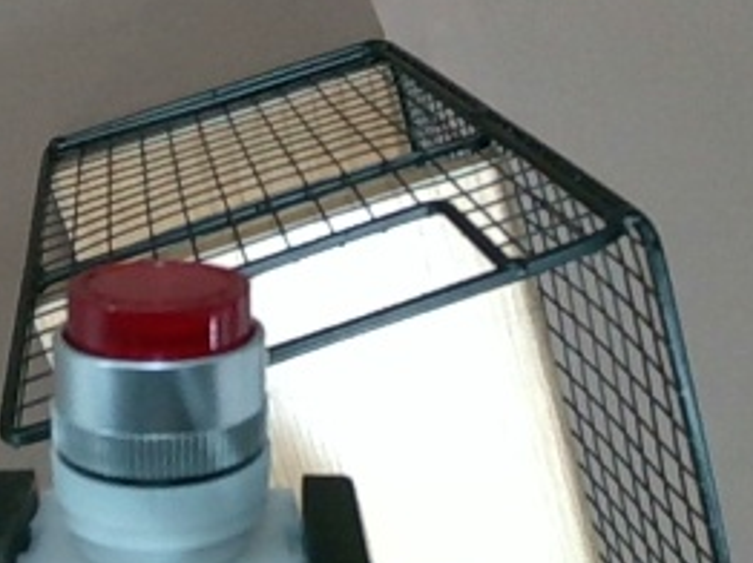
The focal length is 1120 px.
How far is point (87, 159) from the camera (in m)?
0.468
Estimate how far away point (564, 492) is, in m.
0.372
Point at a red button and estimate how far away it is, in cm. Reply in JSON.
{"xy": [153, 308], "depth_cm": 13.4}
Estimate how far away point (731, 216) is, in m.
0.532
